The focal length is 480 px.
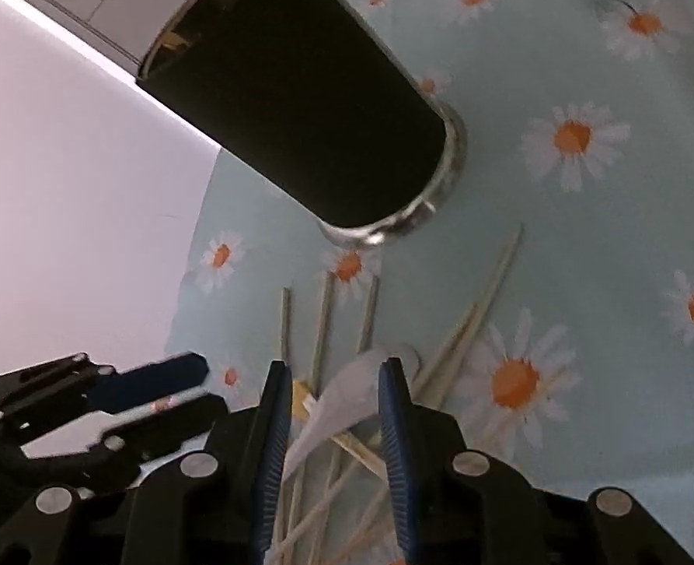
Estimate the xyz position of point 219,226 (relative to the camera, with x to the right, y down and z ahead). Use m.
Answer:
(-0.116, -0.051, 0.424)

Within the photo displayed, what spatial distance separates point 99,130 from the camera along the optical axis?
145.0 centimetres

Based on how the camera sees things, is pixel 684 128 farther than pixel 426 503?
Yes

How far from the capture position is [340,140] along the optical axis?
0.760 ft

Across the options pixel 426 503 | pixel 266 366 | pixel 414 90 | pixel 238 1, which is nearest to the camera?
pixel 426 503

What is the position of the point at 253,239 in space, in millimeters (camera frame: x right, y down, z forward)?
(-75, -35, 380)

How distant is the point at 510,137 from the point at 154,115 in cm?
170.5

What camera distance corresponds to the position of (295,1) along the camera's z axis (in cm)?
18.3

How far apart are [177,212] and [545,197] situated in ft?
5.443

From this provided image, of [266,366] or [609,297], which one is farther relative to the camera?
[266,366]

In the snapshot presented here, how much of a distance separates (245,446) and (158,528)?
0.027m

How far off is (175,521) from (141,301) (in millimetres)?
1624

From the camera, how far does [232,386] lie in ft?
1.062

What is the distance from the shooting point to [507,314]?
0.721 feet

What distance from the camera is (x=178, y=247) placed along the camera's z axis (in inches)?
66.51

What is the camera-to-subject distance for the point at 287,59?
19.4 cm

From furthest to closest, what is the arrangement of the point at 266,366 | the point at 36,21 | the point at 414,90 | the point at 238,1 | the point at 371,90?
the point at 36,21, the point at 266,366, the point at 414,90, the point at 371,90, the point at 238,1

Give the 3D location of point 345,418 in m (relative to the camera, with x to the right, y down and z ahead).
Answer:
(-0.001, 0.068, 0.233)

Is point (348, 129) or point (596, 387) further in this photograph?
point (348, 129)

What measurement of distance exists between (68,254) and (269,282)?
1290mm

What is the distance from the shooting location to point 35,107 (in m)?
1.254

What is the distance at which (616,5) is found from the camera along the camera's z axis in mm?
236
